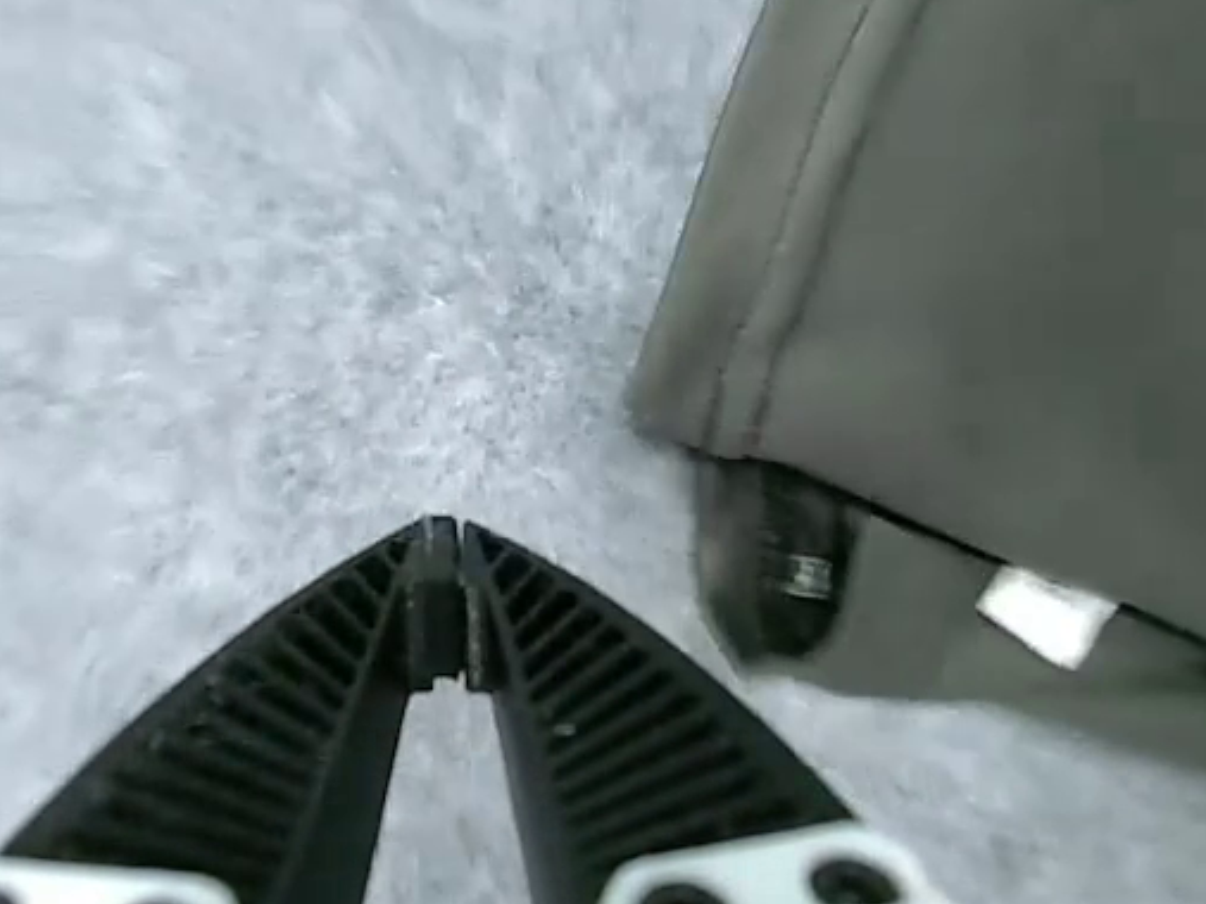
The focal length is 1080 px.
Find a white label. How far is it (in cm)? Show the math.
Location: (1050, 614)
Opposite edges: (988, 586), (1094, 639)
Apparent span = sqrt((1094 - 988)^2 + (639 - 586)^2) = 119 px
Real span ≈ 2.0 cm
Depth = focal length * real span / apparent span = 1080 * 2.0 / 119 = 18.2 cm
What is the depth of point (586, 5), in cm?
14.3
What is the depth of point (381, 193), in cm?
15.3
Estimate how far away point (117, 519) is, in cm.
17.1
